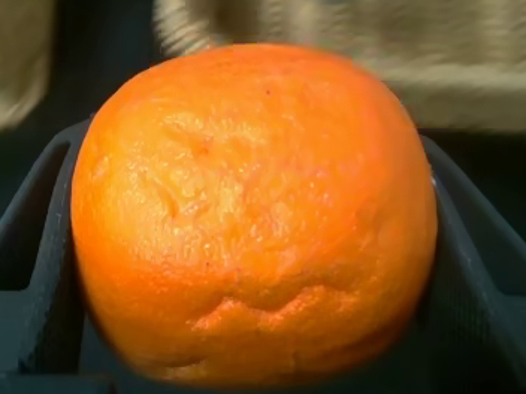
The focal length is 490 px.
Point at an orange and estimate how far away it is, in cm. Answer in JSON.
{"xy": [254, 194], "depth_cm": 7.1}
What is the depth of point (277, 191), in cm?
7.0
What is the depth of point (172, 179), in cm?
7.4
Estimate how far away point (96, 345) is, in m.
0.223
